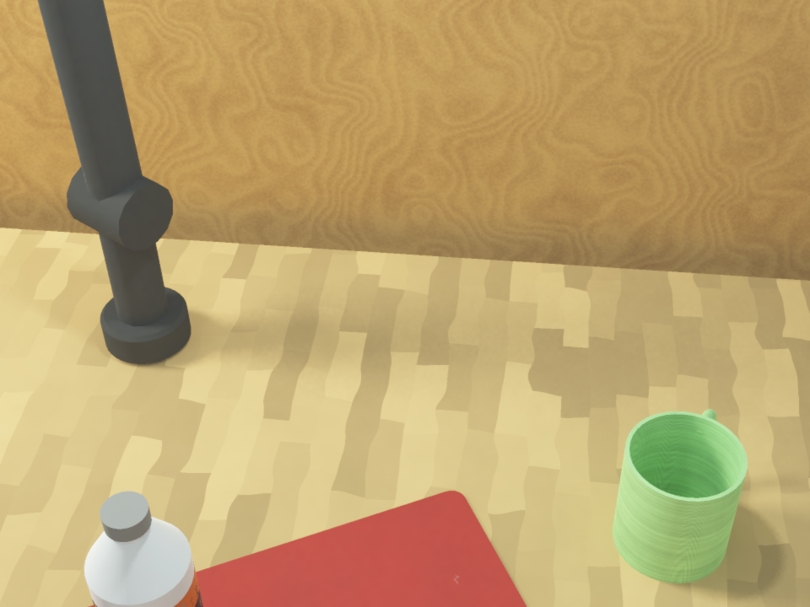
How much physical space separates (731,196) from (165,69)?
1.848 feet

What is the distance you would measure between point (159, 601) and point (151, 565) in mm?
25

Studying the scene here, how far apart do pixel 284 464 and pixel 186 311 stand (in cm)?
19.2

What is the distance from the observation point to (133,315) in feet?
3.48

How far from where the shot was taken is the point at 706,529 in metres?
0.85

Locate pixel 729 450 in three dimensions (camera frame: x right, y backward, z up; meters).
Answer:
(0.242, -0.882, -0.110)

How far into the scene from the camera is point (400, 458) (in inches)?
38.97

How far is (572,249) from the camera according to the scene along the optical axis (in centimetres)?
122.0

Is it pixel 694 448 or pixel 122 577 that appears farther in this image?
pixel 694 448

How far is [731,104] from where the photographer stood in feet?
3.57

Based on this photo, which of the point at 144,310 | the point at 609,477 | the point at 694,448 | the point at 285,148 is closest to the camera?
the point at 694,448

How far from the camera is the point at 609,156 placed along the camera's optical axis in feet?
3.74

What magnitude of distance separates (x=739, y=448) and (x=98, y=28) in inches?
22.37

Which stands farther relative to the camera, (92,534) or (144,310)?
(144,310)

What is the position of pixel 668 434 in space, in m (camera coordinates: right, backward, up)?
(0.202, -0.906, -0.101)

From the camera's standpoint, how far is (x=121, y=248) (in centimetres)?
101.0

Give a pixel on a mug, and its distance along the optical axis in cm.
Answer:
(684,470), 92.9 cm

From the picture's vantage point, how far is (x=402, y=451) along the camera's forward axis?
3.266ft
